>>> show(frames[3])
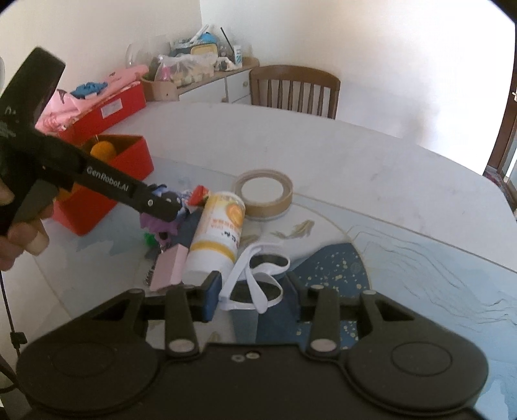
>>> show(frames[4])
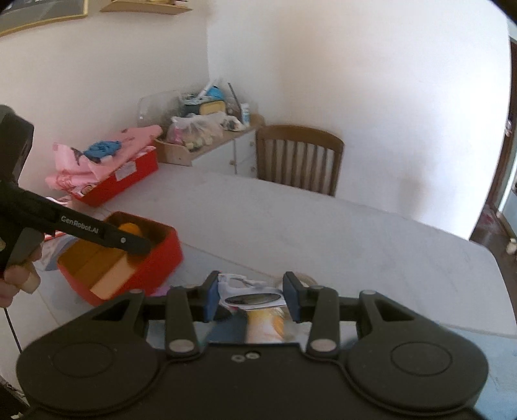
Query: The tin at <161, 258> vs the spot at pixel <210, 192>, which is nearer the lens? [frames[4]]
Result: The tin at <161, 258>
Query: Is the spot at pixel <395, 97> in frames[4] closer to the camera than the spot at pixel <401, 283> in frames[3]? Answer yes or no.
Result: No
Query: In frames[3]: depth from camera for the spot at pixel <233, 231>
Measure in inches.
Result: 9.0 inches
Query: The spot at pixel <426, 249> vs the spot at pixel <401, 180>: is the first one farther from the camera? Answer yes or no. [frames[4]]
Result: No
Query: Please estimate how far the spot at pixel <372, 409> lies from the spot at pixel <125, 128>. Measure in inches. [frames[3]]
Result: 28.8 inches
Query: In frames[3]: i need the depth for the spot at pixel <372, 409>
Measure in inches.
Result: 1.3 inches
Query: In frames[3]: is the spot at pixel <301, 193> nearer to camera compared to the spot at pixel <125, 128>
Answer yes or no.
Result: Yes
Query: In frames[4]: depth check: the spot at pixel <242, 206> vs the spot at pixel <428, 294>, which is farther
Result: The spot at pixel <242, 206>
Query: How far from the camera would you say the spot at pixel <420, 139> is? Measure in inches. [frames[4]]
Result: 34.5 inches
